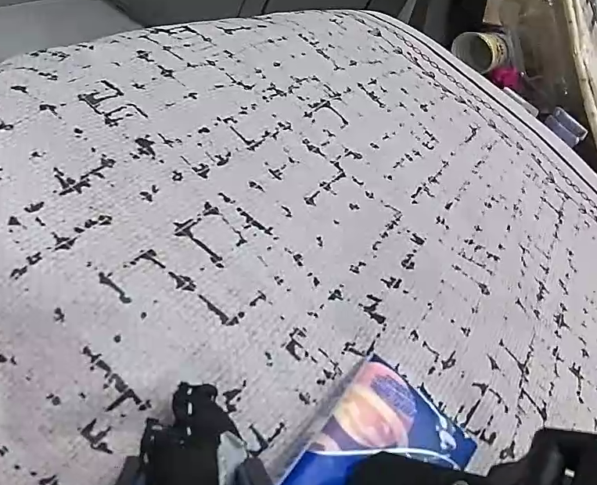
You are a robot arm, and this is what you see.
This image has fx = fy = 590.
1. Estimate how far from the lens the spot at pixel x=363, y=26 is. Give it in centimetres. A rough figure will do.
54 cm
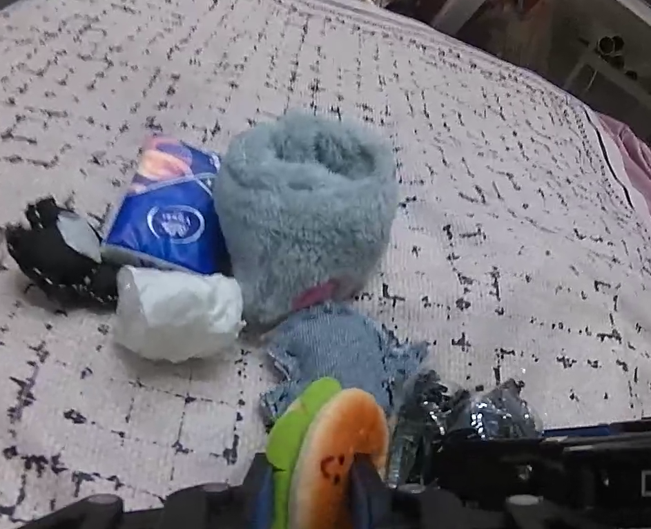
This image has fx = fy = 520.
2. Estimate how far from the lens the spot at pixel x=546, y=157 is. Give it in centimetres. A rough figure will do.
46 cm
